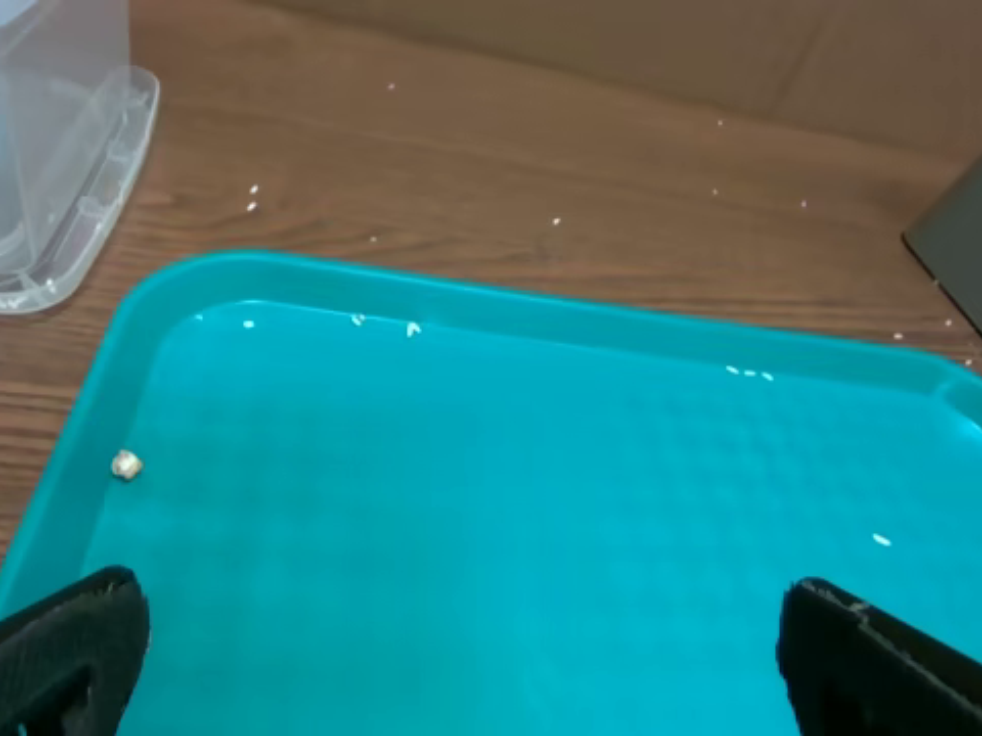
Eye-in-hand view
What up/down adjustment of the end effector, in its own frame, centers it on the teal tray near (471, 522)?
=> It's 72 millimetres down in the gripper's frame.
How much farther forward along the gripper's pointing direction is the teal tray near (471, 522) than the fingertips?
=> Around 108 millimetres forward.
